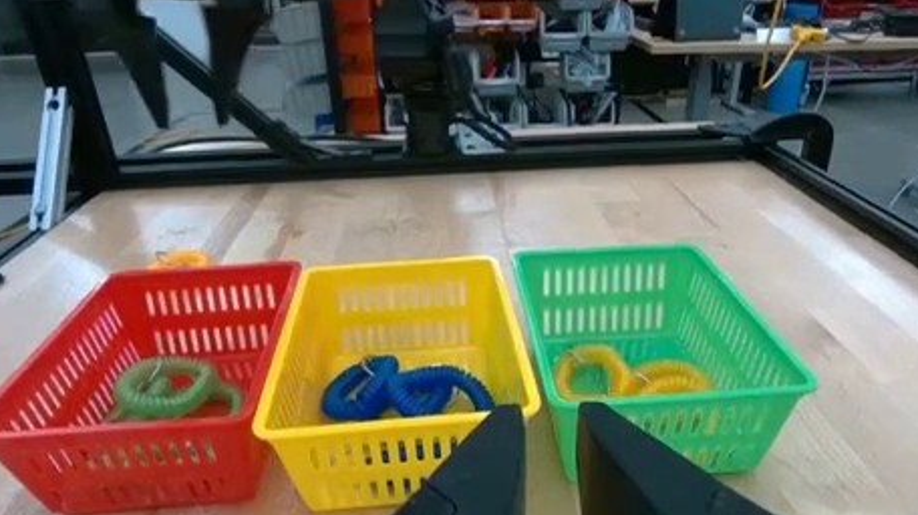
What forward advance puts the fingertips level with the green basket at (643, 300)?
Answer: roughly 27.4 cm
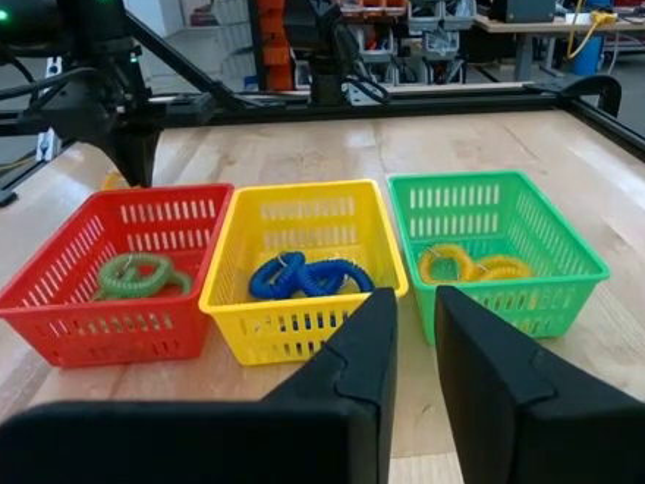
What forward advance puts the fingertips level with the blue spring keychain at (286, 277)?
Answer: roughly 18.7 cm
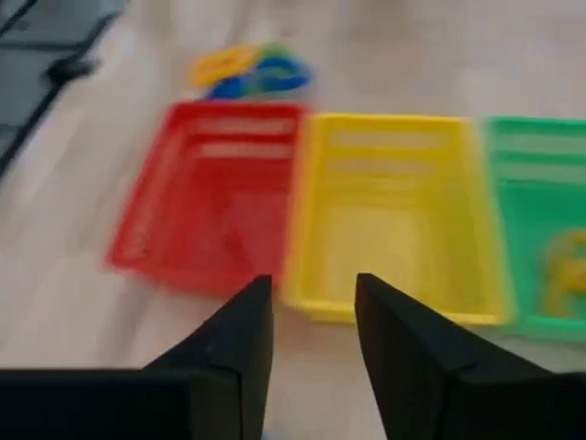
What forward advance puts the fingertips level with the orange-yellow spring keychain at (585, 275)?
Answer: roughly 11.6 cm
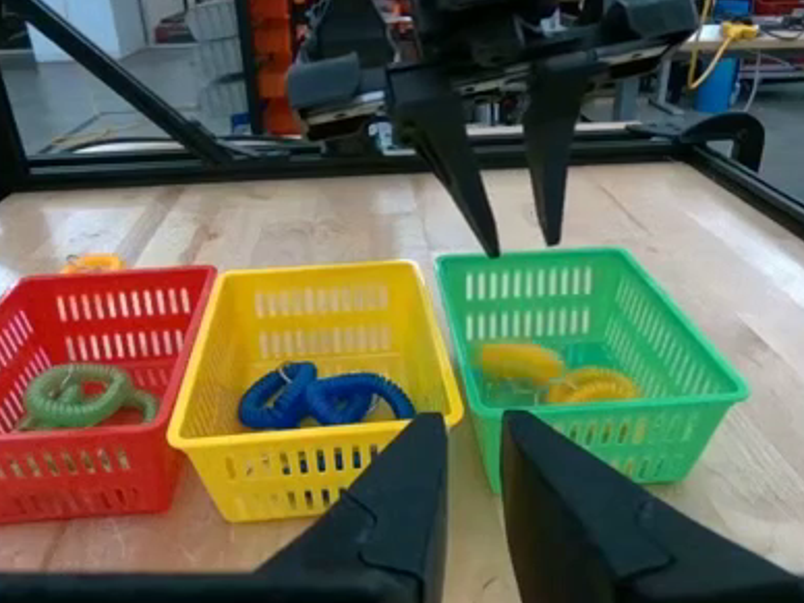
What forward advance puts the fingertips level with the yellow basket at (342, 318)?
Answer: roughly 26.2 cm
